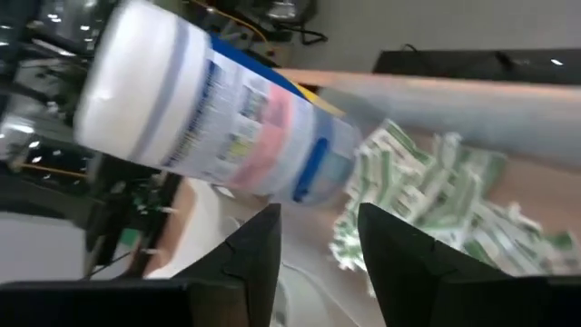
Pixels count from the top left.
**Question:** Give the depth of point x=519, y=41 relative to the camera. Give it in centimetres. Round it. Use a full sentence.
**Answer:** Looking through the camera, point x=519, y=41 is about 101 cm away.

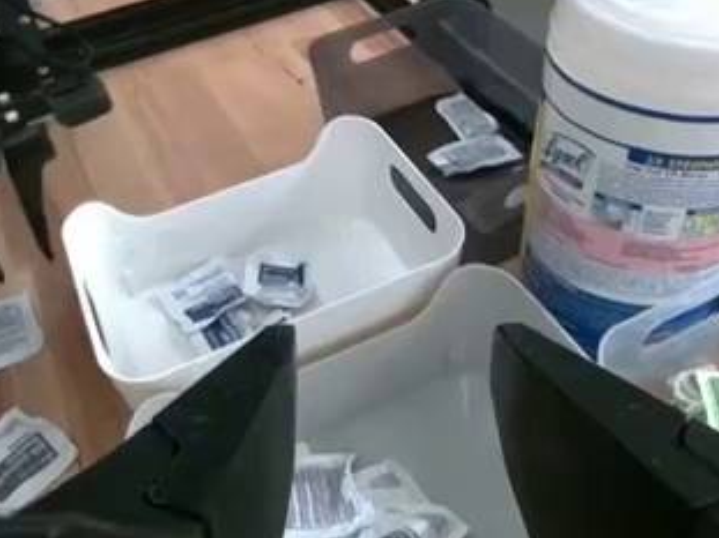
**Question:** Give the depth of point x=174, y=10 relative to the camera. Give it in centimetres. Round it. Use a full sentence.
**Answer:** Looking through the camera, point x=174, y=10 is about 70 cm away.

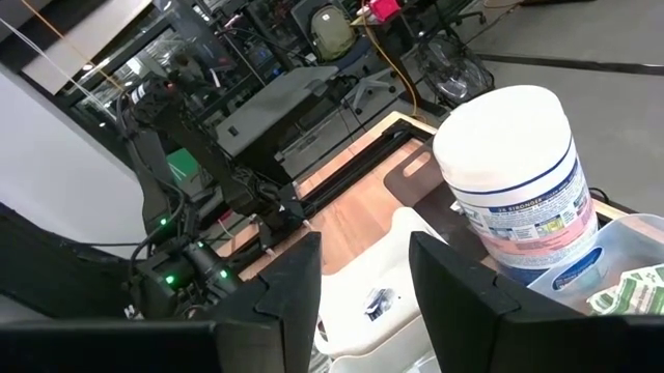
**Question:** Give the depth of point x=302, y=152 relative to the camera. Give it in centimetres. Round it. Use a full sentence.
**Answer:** Looking through the camera, point x=302, y=152 is about 354 cm away.

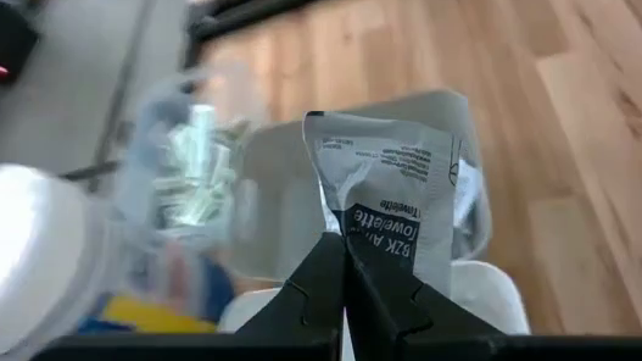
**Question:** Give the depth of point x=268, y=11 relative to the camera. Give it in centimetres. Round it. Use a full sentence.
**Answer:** Looking through the camera, point x=268, y=11 is about 56 cm away.

